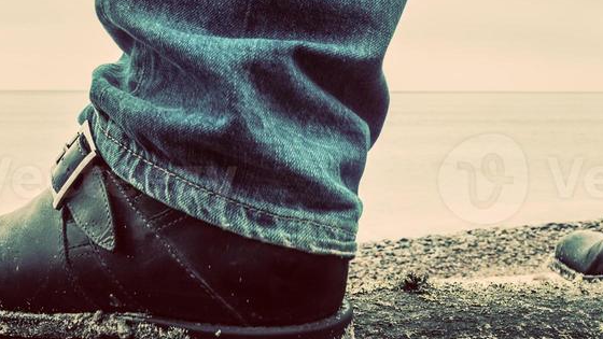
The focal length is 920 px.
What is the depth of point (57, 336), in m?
0.562
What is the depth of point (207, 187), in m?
0.514
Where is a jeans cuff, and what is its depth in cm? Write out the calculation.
Position in the image: (216, 201)
Edges: (80, 116), (352, 255)
Size in the image = sqrt((352 - 80)^2 + (255 - 116)^2) = 305 px
Real size: about 17.1 cm
Depth = focal length * real size / size in the image = 920 * 17.1 / 305 = 51.6 cm
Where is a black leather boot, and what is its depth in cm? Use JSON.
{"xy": [130, 284], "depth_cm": 53.6}
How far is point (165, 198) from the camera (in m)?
0.521
